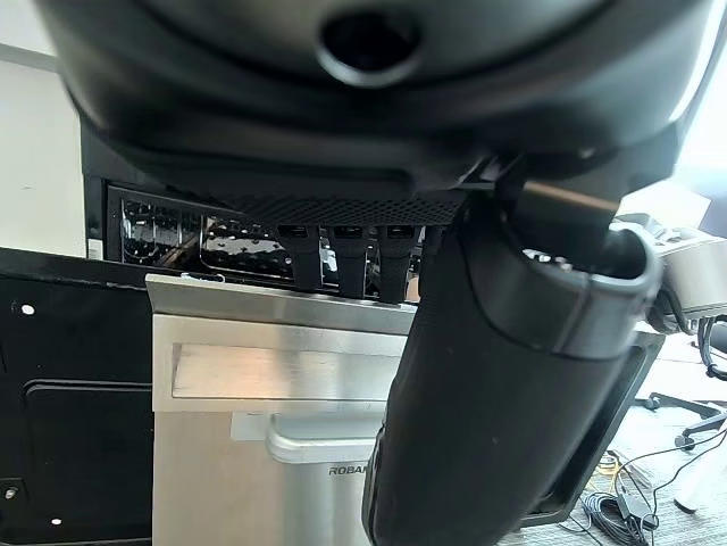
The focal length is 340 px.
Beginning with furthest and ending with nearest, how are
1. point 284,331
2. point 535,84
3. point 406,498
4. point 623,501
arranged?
point 623,501
point 284,331
point 406,498
point 535,84

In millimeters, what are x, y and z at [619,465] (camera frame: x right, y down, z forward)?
(726, 540, 1043)

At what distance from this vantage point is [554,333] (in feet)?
0.205

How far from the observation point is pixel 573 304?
60 millimetres

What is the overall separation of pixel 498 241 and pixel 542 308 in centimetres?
1.4

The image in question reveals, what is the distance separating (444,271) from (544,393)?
0.031m

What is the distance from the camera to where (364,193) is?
0.225ft

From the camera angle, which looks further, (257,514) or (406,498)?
(257,514)

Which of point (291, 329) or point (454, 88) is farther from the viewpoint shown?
point (291, 329)

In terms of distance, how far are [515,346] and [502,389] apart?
0.010 meters

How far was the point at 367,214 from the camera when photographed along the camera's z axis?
0.080m

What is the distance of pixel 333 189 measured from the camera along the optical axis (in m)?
0.067

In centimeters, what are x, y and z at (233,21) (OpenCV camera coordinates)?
(-1.8, -3.3, 4.3)

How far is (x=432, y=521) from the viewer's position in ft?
0.268

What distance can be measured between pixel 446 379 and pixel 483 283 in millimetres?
23

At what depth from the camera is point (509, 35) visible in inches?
1.77

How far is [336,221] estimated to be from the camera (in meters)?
0.084
